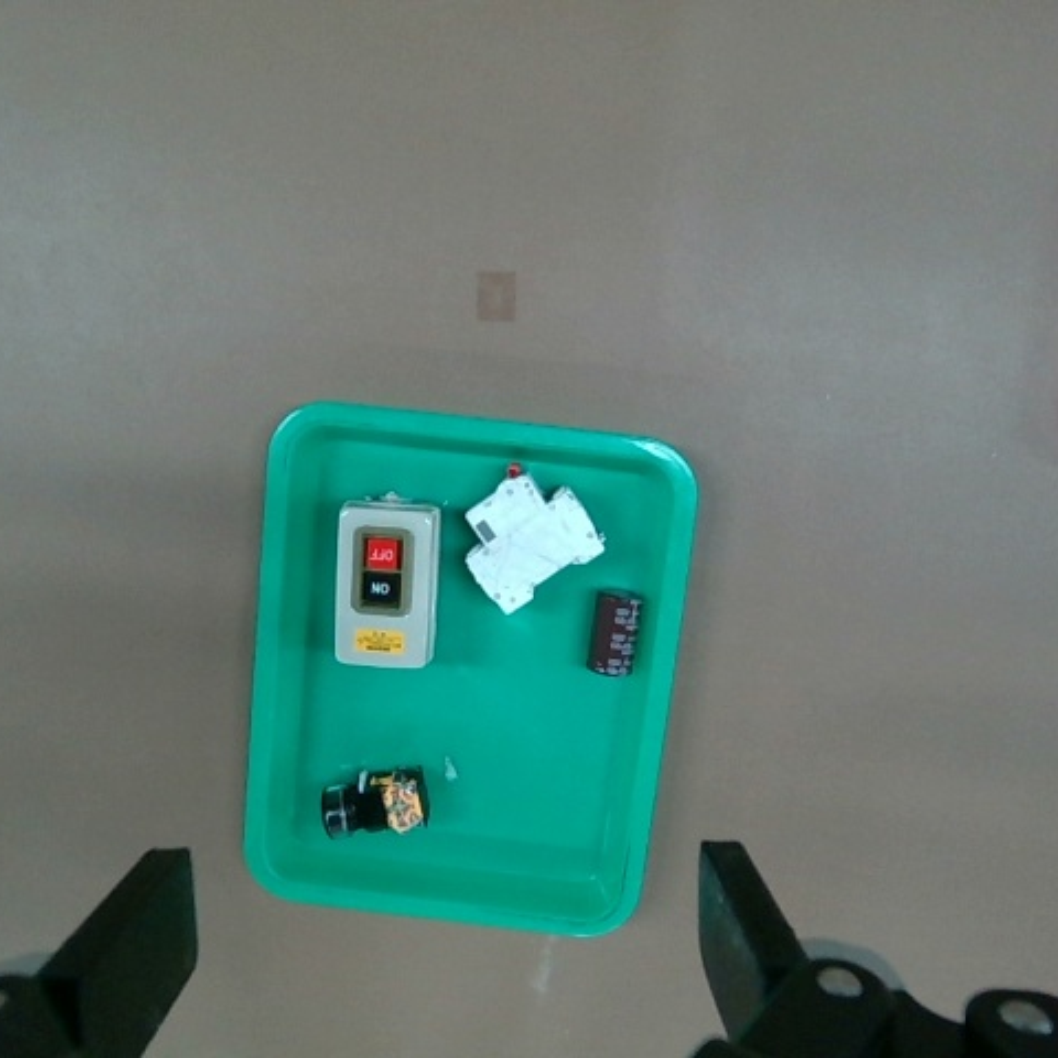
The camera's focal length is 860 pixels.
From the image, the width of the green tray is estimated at 26.3 centimetres.
